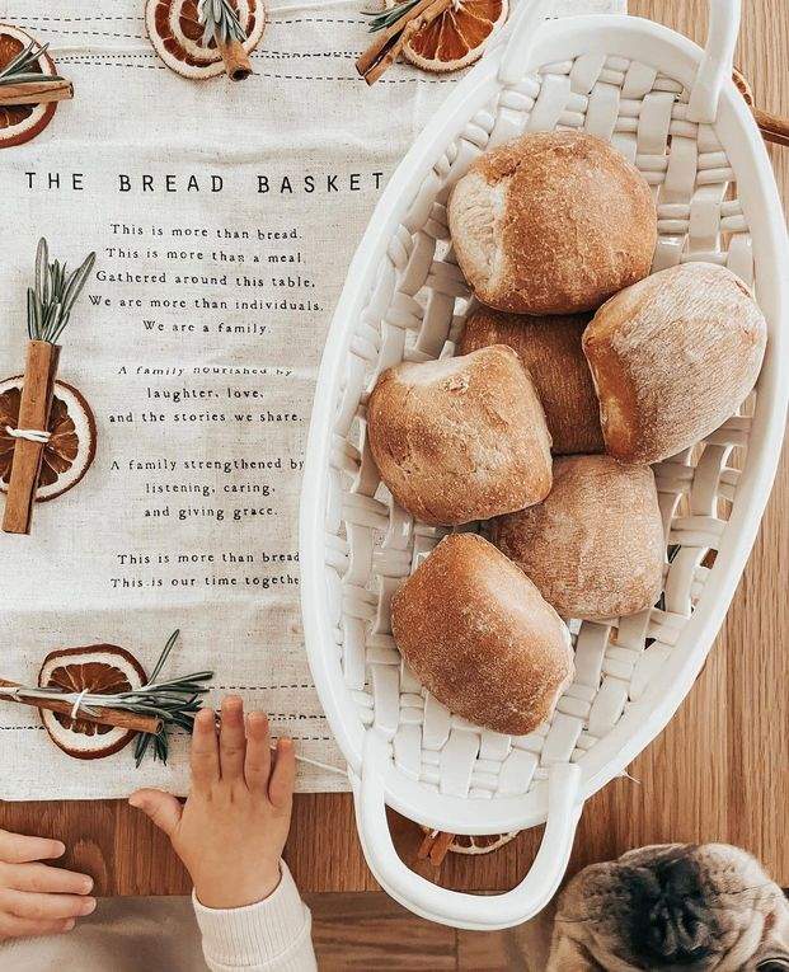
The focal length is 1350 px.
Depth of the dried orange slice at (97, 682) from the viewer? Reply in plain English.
The z-distance from the camera to the dried orange slice at (97, 682) is 74.8 cm.

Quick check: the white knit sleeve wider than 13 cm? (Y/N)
N

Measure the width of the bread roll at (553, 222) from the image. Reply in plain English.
For the bread roll at (553, 222), the width is 9.5 cm.

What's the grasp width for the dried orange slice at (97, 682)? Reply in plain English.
The true width of the dried orange slice at (97, 682) is 6.4 cm.

